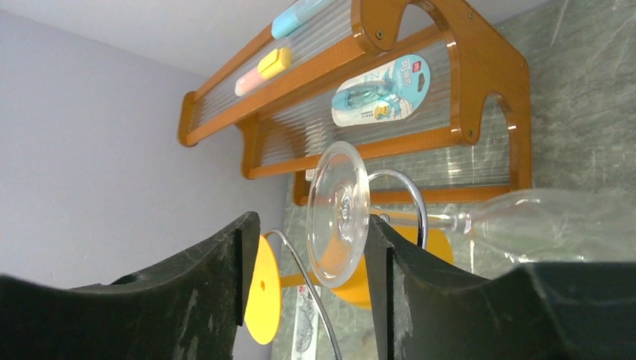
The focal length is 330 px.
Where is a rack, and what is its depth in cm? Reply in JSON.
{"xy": [347, 41], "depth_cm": 26.0}
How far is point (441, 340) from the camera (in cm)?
5.8
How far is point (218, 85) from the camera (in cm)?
51.9
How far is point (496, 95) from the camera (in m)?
0.363
